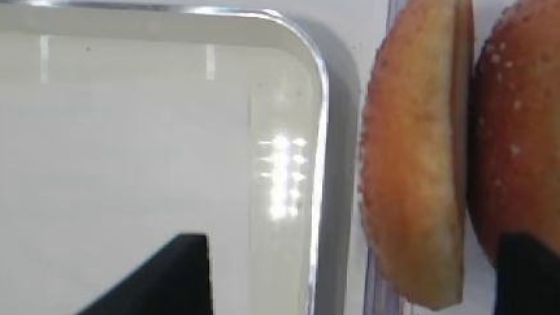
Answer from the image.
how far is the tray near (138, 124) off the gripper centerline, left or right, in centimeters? 8.6 centimeters to the left
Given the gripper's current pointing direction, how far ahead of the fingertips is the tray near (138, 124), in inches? 5.4 inches
